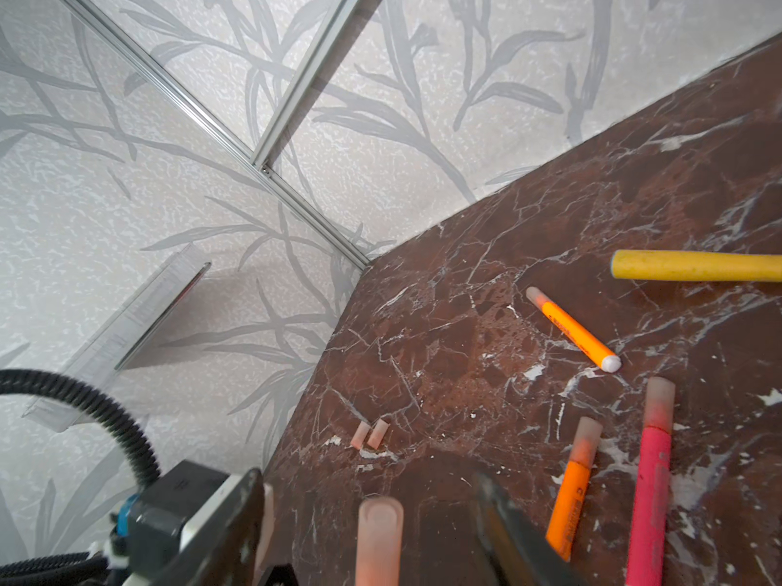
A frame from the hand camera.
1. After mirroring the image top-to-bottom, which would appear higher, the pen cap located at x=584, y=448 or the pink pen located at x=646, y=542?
the pink pen
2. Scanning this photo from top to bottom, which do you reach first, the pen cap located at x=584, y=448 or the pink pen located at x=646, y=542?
the pen cap
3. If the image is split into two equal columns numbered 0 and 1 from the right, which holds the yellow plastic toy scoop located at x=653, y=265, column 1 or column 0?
column 0
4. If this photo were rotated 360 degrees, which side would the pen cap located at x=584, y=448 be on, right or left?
right
